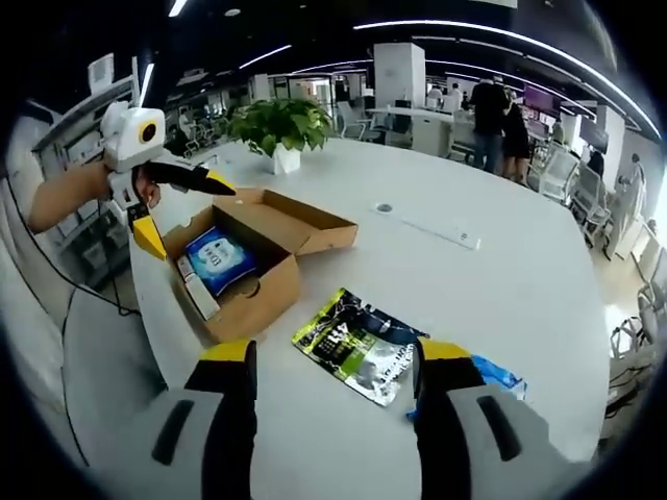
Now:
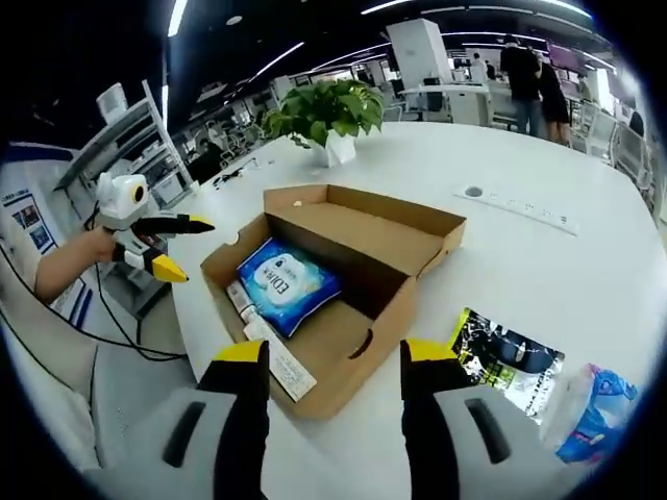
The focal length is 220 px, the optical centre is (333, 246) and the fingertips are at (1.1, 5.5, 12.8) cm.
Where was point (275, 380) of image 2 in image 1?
[196, 308]
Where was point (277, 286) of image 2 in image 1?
[213, 261]
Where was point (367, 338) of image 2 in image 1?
[257, 287]
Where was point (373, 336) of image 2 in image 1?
[260, 287]
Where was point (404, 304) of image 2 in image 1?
[286, 273]
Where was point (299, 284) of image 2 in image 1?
[228, 260]
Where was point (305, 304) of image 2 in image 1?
[230, 274]
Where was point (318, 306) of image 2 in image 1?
[239, 276]
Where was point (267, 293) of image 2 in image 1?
[205, 265]
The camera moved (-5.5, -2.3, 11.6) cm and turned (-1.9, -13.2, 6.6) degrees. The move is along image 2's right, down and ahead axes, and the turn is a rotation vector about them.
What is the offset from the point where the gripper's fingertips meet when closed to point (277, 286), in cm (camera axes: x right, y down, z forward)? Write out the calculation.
In image 1: (213, 261)
Lens distortion: too large to triangulate
Depth ≈ 30.7 cm
Right of the camera ≈ -8.1 cm
Down from the camera ≈ 5.9 cm
Offset = (right, down, depth) - fingertips = (-8.1, 5.9, 30.7) - (1.1, 5.5, 12.8) = (-9.2, 0.4, 17.9) cm
Between the fingers? no
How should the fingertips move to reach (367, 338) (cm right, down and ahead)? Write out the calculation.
In image 1: (257, 287)
Lens distortion: small
Corrected for the turn = (257, 287) rotated by (1.9, 13.2, -6.6) degrees = (315, 283)
Disparity in y = 283 - 338 = -55 px
Pixels from centre = 283 - 246 = 37 px
Depth = (focal length × move down - pixels from centre × move ahead) / disparity = (220 × (-2.3) - 37 × 11.6) / (-55) = (-506 - 429.2) / (-55) = -935.2 / (-55) = 17.0 cm
Right of the camera ≈ 2.8 cm
Down from the camera ≈ 7.6 cm
Offset = (right, down, depth) - fingertips = (2.8, 7.6, 17.0) - (1.1, 5.5, 12.8) = (1.7, 2.1, 4.2) cm
Between the fingers? no
